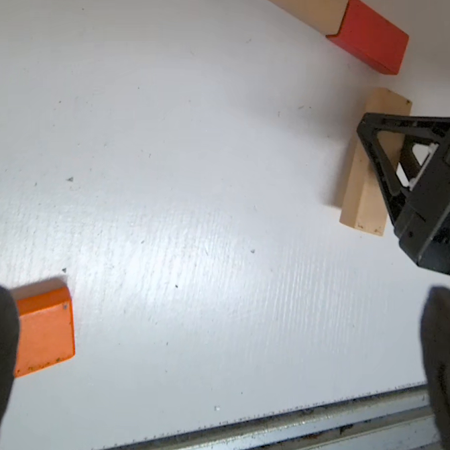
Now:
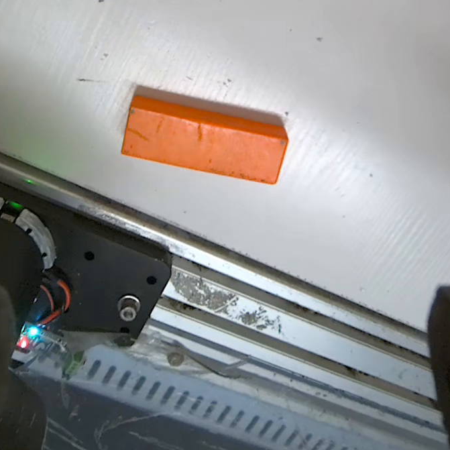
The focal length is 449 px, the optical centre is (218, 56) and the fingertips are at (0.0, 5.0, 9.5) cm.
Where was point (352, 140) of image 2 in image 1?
[144, 261]
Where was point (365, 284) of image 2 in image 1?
[221, 402]
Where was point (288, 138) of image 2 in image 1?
[72, 297]
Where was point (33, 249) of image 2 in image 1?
out of view
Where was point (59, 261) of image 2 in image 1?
out of view
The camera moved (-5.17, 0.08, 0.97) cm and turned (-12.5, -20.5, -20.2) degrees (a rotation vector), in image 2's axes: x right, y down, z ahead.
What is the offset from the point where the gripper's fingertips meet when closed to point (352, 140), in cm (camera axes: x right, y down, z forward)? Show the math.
Same point in image 1: (144, 261)
Lens distortion: small
Corrected for the turn = (144, 261) rotated by (12.5, 20.5, 20.2) degrees = (258, 143)
Parallax in x = 258 - 352 = -94 px
Pixels from centre = 258 - 218 = 40 px
Depth = (focal length × move right - pixels from centre × move ahead) / parallax = (449 × (-5.17) - 40 × 0.97) / (-94) = (-2321.33 - 38.8) / (-94) = -2360.13 / (-94) = 25.1 cm
Right of the camera ≈ 7.5 cm
Down from the camera ≈ 4.4 cm
From the fingertips = (right, down, depth) - fingertips = (7.5, 4.4, 25.1) - (0.0, 5.0, 9.5) = (7.5, -0.6, 15.6) cm
If I closed now, would that point be between the fingertips? no
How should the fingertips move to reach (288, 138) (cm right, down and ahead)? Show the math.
Same point in image 1: (72, 297)
Lens distortion: small
Corrected for the turn = (72, 297) rotated by (12.5, 20.5, 20.2) degrees = (192, 143)
Parallax in x = 192 - 288 = -96 px
Pixels from centre = 192 - 218 = -26 px
Depth = (focal length × move right - pixels from centre × move ahead) / parallax = (449 × (-5.17) - (-26) × 0.97) / (-96) = (-2321.33 - (-25.22)) / (-96) = -2296.11 / (-96) = 23.9 cm
Right of the camera ≈ 3.7 cm
Down from the camera ≈ 4.1 cm
From the fingertips = (right, down, depth) - fingertips = (3.7, 4.1, 23.9) - (0.0, 5.0, 9.5) = (3.7, -0.9, 14.4) cm
If I closed now, would that point be between the fingertips? no
